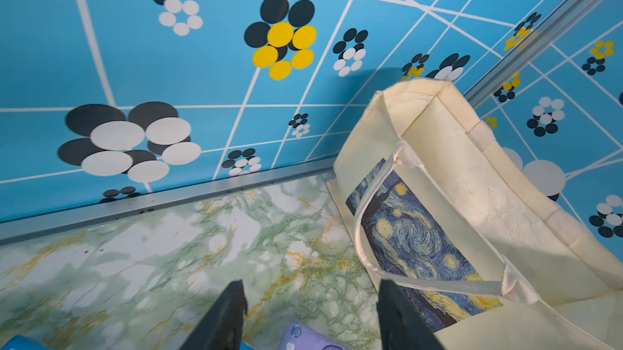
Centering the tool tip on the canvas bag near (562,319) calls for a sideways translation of 263 mm to the right.
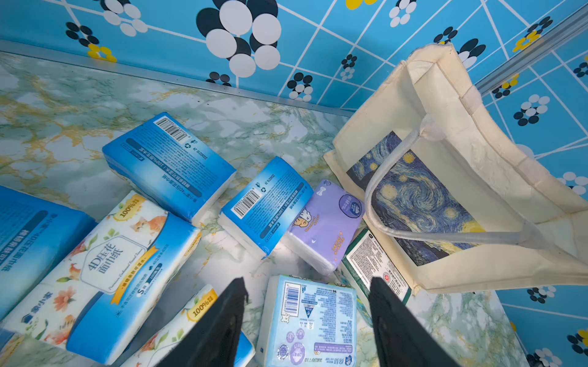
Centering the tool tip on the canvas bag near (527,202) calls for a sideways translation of 374 mm to the right.
